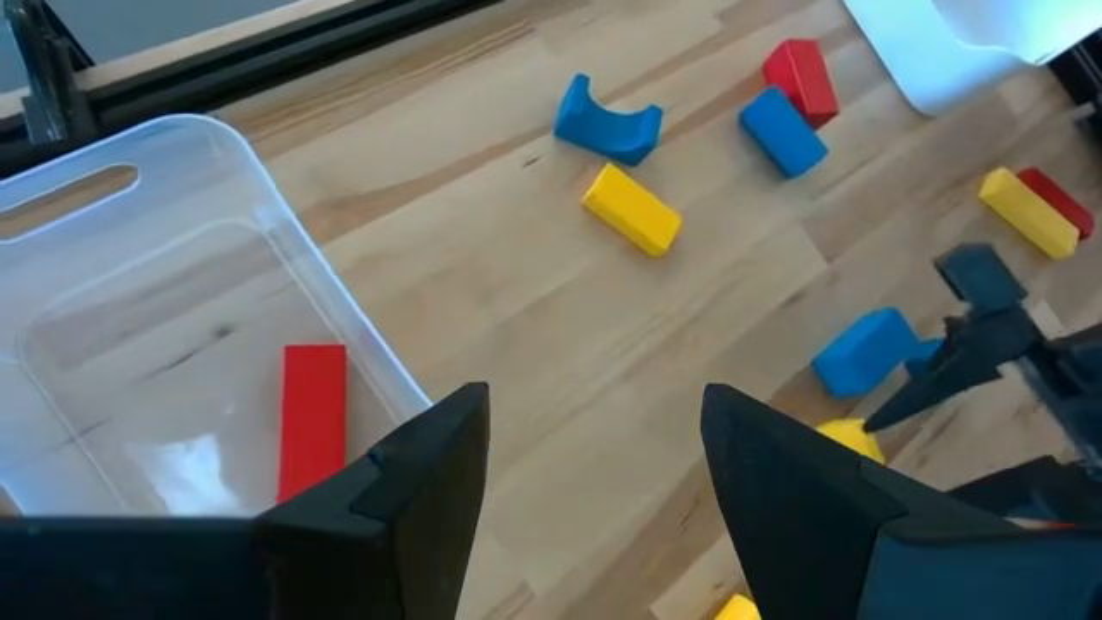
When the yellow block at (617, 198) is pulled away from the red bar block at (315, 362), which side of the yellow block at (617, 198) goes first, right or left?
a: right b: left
a
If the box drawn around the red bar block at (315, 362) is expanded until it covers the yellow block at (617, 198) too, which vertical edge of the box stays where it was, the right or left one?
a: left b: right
a
